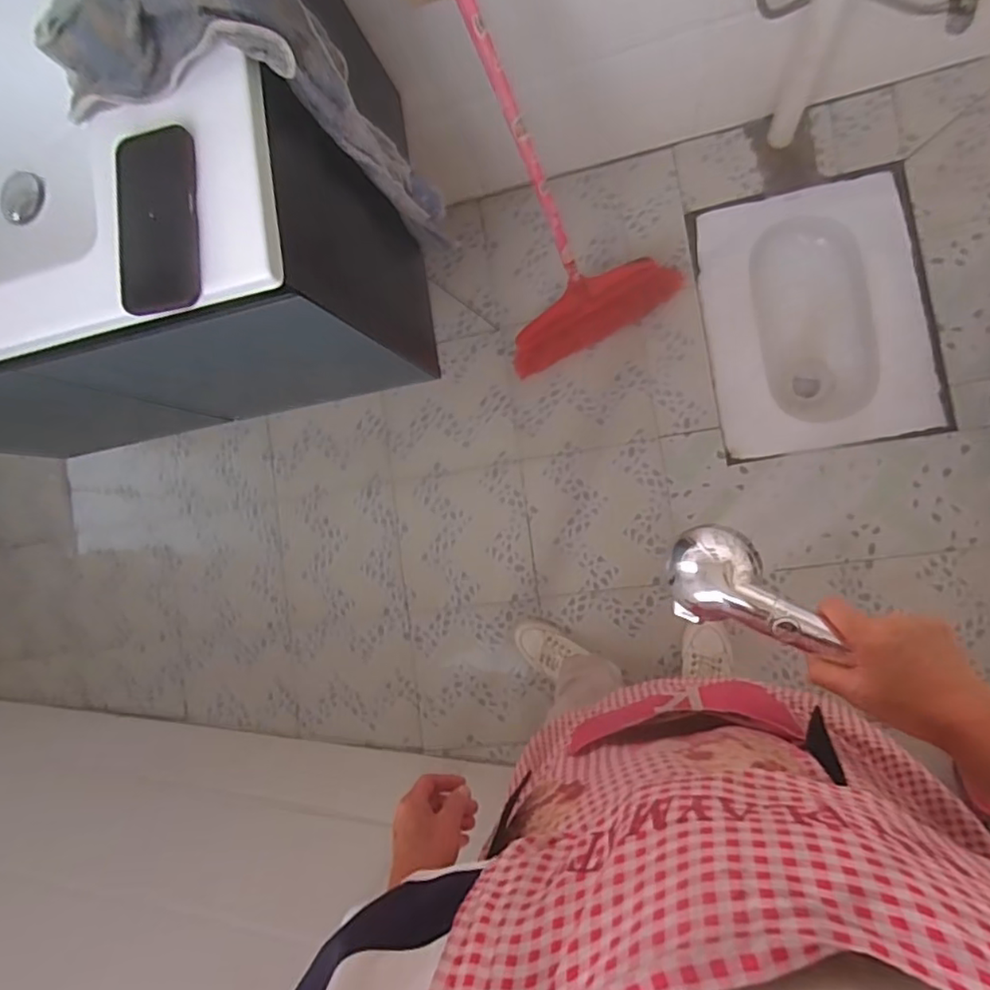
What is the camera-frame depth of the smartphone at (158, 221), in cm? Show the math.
Opposite edges: (154, 129), (161, 313)
True size across the line of sight: about 16.4 cm
Size in the image = sqrt((161 - 154)^2 + (313 - 129)^2) = 184 px
Focal length: about 600 px
Distance from the camera = focal length * true size / size in the image = 600 * 16.4 / 184 = 53.5 cm
